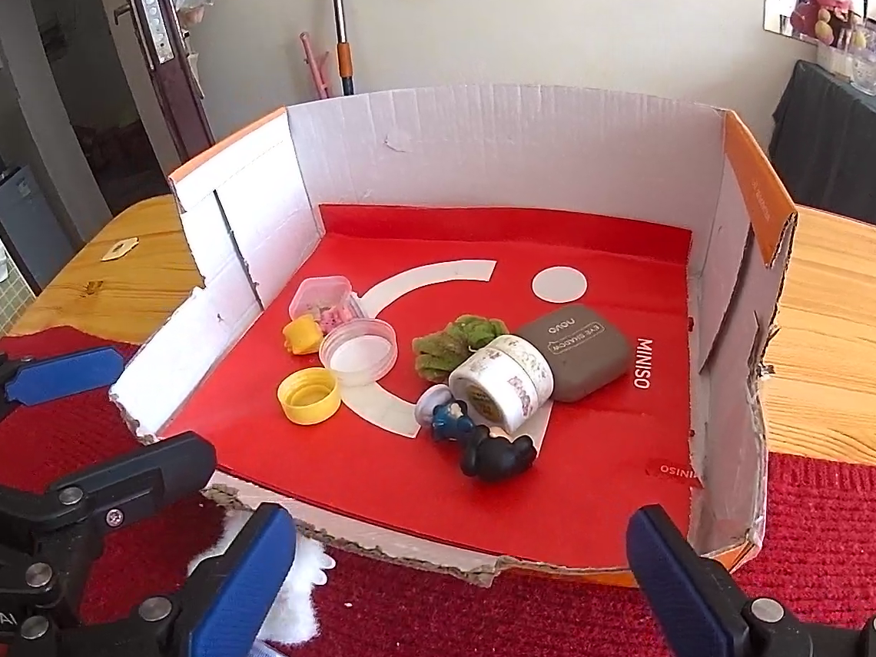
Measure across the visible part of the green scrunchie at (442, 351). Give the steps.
Actual size ~ 4.0 cm
Opposite edges: (416, 371), (484, 317)
Size in pixels = sqrt((484 - 416)**2 + (371 - 317)**2) = 87 px
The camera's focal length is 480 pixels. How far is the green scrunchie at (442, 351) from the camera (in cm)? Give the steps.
Depth = focal length * actual size / size in pixels = 480 * 4.0 / 87 = 22.1 cm
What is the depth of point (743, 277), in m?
0.17
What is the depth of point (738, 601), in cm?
7.0
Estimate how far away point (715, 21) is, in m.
0.76
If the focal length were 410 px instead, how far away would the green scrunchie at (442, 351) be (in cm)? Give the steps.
Depth = focal length * actual size / size in pixels = 410 * 4.0 / 87 = 18.9 cm
